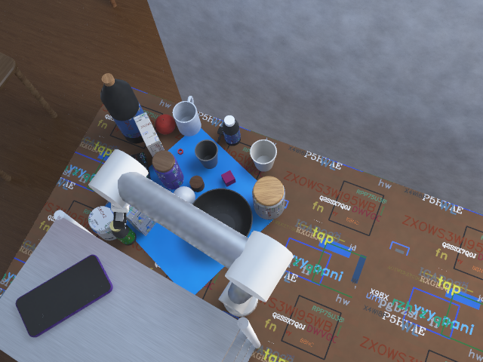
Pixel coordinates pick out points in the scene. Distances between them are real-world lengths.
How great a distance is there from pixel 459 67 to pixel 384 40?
21.2 cm

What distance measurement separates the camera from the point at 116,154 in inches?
36.00

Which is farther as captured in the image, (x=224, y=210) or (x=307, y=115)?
(x=307, y=115)

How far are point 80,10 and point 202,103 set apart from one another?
1053 mm

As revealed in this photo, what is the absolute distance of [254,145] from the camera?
152.2 centimetres

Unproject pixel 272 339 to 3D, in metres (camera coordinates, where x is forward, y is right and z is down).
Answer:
(1.411, 0.082, 0.424)

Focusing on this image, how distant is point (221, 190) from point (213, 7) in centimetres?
57.9

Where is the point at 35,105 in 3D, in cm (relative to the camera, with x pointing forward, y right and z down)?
(266.1, -103.9, -37.8)

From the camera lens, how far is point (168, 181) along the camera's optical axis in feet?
4.934

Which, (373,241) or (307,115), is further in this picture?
(307,115)

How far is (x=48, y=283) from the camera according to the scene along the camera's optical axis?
0.872 metres

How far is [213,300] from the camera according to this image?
145.7 centimetres

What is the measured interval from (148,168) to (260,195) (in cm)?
38.8

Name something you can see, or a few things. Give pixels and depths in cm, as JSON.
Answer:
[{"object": "jar", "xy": [269, 197], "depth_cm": 140.4}, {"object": "bottle", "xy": [121, 106], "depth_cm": 142.5}]

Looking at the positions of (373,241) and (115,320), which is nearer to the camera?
(115,320)

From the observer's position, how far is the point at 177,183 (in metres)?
1.543

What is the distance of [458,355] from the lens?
136.7cm

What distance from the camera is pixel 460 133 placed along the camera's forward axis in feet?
5.568
